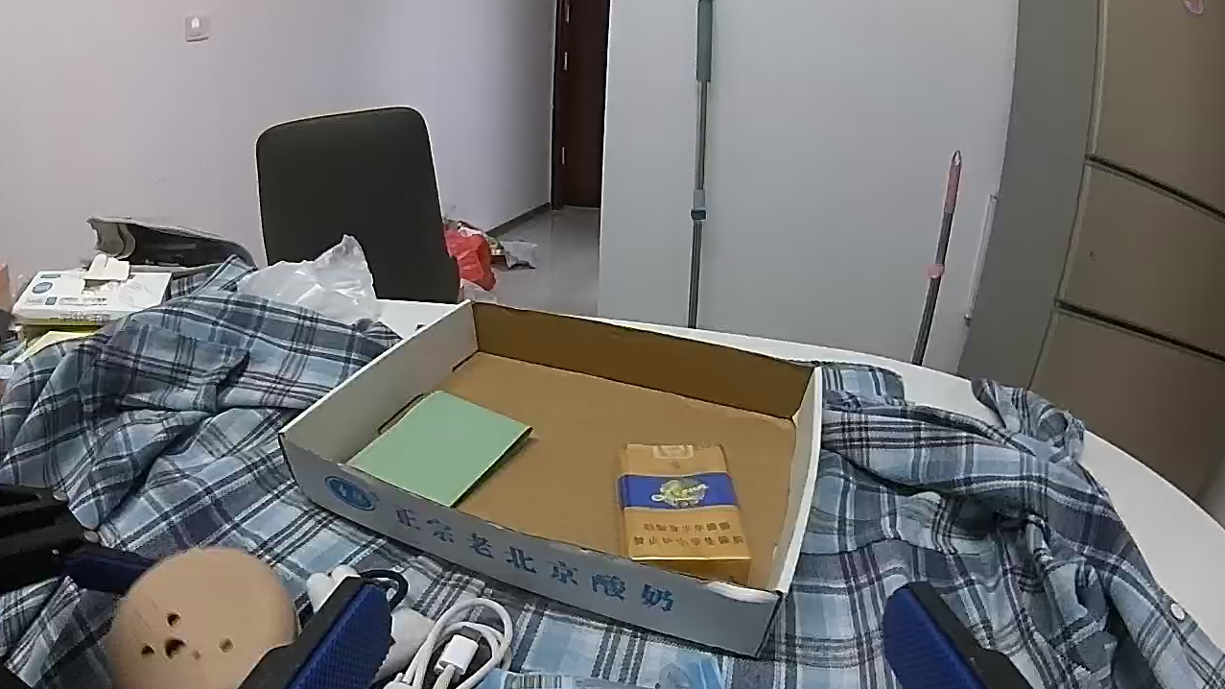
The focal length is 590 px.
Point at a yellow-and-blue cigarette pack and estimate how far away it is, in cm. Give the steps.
Position in the image: (683, 512)
Endpoints: (620, 510), (741, 512)
Apparent size = sqrt((741 - 620)**2 + (512 - 510)**2) = 121 px
Actual size ~ 5.3 cm
Distance = focal length * actual size / apparent size = 590 * 5.3 / 121 = 25.8 cm
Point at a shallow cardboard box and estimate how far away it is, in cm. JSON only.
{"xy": [539, 551], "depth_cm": 21.7}
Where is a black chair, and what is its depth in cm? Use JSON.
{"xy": [357, 205], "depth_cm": 98.2}
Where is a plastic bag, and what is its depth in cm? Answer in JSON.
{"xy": [318, 282], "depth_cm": 43.0}
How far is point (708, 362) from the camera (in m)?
0.36
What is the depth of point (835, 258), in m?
1.30
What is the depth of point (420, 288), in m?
1.15
